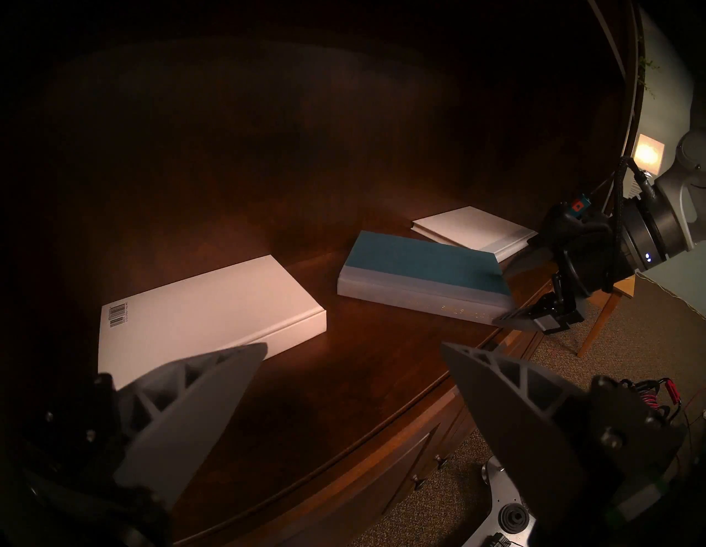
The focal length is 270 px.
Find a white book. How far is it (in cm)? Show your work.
Location: (246, 302)
Endpoints: (98, 354), (308, 294)
Size in the image = √((308 − 98)² + (354 − 294)²) = 218 px
True size ≈ 23.7 cm
Depth = focal length × true size ÷ size in the image = 270 × 23.7 ÷ 218 = 29.4 cm
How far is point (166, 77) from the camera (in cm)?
22.5
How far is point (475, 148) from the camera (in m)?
0.603
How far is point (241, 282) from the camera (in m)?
0.342
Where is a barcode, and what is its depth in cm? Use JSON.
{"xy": [118, 312], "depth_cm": 27.9}
